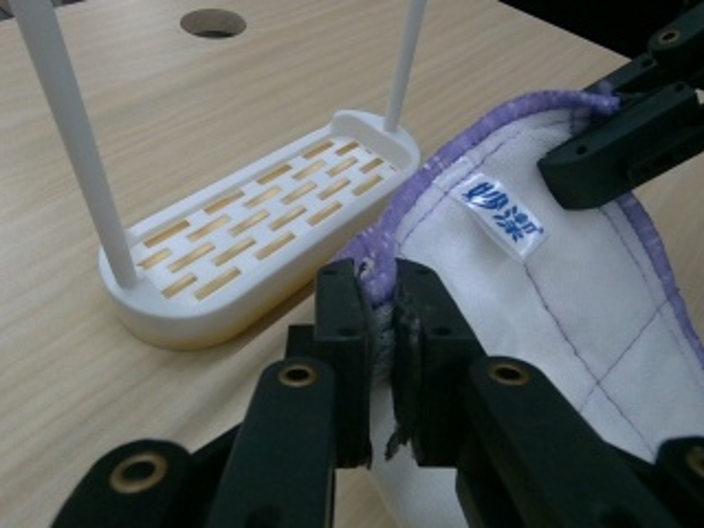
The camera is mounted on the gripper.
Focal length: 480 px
How long would a straight line from the small blue-lettered label near (504, 212) to the surface at (188, 271) be? Reply in plain English. -> The 3D distance between the small blue-lettered label near (504, 212) and the surface at (188, 271) comes to 133 mm.
Quick check: how far is the surface at (564, 174) from the surface at (188, 381)? Reply in plain English. -> The surface at (188, 381) lies at a distance from the surface at (564, 174) of about 146 mm.
Find the depth of the small blue-lettered label near (504, 212). Reply in plain English. -> The distance from the camera to the small blue-lettered label near (504, 212) is 118 mm.
Could you work out the distance between the surface at (53, 463) and the surface at (566, 190)? Reply in plain English. -> The direct distance between the surface at (53, 463) and the surface at (566, 190) works out to 181 mm.
Does the surface at (188, 271) sit beyond the 400 mm mark from the camera? Reply YES or NO. -> NO
Find which of the surface at (566, 190) and the surface at (144, 179) lies farther from the camera. Reply in plain English. -> For the surface at (566, 190) versus the surface at (144, 179), the deeper object is the surface at (144, 179).
In three-dimensional space, how far apart are the surface at (144, 179) and the surface at (20, 394)? Reply in plain English. -> Measured in 3D, the distance from the surface at (144, 179) to the surface at (20, 394) is 120 mm.
